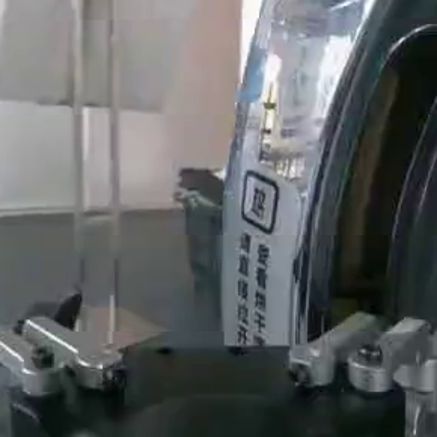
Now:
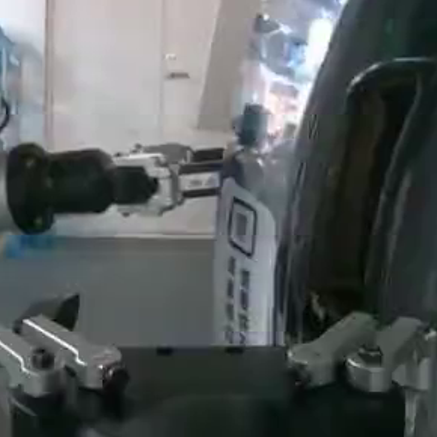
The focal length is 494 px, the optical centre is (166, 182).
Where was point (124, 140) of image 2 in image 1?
out of view
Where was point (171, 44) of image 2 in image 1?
out of view
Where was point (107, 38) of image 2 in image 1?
out of view
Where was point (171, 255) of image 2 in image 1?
out of view
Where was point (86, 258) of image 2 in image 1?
out of view
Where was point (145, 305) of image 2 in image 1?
out of view
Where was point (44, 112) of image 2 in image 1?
out of view
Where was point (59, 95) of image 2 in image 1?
out of view
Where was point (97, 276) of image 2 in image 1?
out of view
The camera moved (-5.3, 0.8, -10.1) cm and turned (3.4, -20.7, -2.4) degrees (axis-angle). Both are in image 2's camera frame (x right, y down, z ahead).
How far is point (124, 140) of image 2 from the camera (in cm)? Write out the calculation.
Match in image 1: out of view, so can't triangulate
Estimated depth ≈ 323.5 cm
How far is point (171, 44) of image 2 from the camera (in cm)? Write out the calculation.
Match in image 1: out of view, so can't triangulate
Estimated depth ≈ 315.7 cm
